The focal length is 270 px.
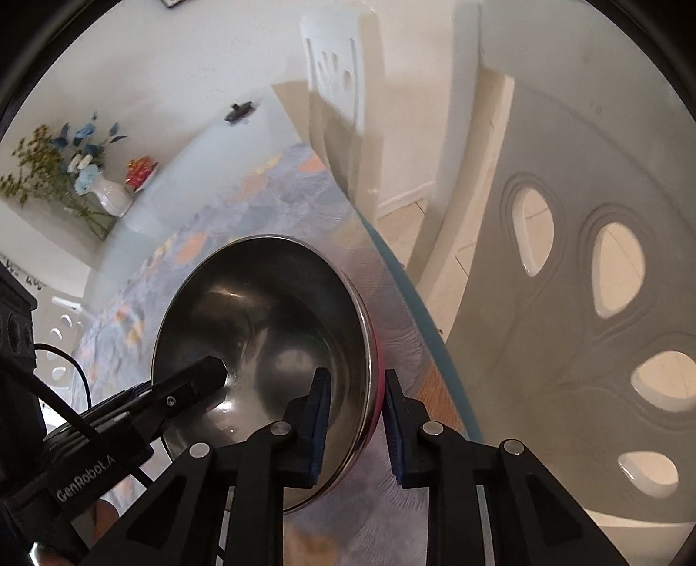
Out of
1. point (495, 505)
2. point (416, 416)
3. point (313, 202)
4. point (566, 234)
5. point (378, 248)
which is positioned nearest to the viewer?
point (495, 505)

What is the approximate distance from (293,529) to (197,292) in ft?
0.52

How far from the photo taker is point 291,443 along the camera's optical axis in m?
0.07

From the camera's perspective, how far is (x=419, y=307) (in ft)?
0.51

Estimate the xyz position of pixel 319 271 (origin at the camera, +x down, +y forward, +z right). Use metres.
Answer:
(-0.016, 0.113, -0.013)

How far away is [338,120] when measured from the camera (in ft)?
1.30

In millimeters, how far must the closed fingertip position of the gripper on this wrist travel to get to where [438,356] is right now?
50

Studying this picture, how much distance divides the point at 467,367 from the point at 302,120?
688 mm

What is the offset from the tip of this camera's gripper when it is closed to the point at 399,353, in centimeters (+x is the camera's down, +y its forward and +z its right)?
(-1.1, 1.9, 2.7)

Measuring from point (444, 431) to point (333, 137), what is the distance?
533mm

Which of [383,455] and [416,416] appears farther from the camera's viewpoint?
[383,455]

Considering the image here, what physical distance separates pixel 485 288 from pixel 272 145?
33.8cm

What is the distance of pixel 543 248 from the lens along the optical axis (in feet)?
0.43

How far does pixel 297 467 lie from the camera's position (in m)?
0.07

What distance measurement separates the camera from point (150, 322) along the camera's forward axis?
26.2 centimetres

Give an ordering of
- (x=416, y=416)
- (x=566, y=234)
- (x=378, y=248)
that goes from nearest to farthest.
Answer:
(x=416, y=416), (x=566, y=234), (x=378, y=248)

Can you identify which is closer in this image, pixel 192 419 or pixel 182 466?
pixel 182 466

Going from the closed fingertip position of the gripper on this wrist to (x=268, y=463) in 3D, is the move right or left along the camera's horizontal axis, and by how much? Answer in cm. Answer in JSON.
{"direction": "left", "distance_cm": 2.3}

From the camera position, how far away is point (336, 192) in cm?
22.8

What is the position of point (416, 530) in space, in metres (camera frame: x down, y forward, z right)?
(0.121, 0.105, 0.036)

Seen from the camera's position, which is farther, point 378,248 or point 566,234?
point 378,248

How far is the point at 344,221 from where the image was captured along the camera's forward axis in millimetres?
205

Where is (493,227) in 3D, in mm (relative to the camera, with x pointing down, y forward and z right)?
(-57, 164, 101)

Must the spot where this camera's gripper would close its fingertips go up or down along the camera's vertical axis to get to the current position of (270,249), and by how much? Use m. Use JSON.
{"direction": "up", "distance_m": 0.064}

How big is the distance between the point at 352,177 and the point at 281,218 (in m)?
0.21

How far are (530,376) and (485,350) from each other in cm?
5.7

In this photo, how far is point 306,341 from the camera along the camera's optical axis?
13.9 centimetres
